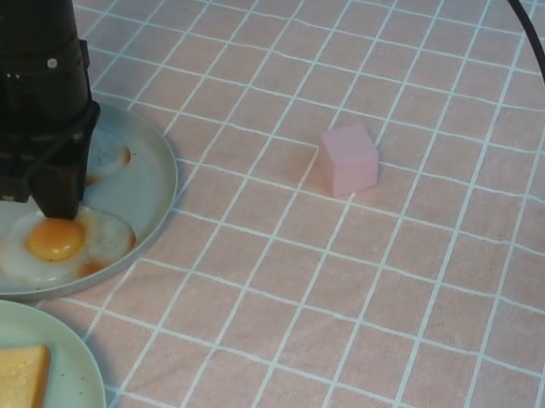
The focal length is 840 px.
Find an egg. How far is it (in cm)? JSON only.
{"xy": [53, 250], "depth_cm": 59.2}
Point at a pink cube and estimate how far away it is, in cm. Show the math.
Location: (348, 158)
Opposite edges: (337, 128), (360, 190)
Size in the image = √((360 - 337)² + (190 - 128)²) = 66 px
True size ≈ 5.1 cm
Depth = focal length · true size / size in the image = 840 · 5.1 / 66 = 64.9 cm
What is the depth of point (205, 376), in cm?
53.5
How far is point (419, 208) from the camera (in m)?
0.639
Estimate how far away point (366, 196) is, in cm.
64.7
